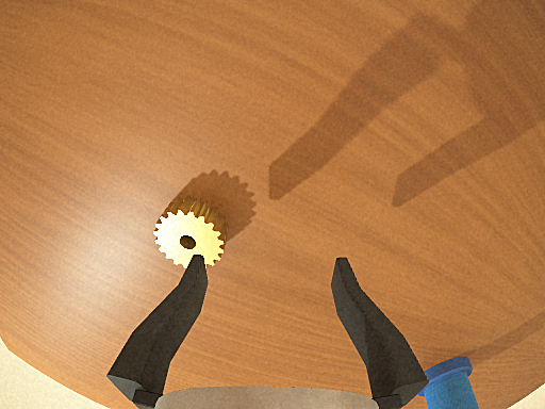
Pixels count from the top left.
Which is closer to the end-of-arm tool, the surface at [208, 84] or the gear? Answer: The gear.
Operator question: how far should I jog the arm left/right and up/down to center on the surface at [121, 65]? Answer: 0.081 metres to the left, 0.108 metres up.
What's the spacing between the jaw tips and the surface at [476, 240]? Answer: Approx. 0.163 metres.
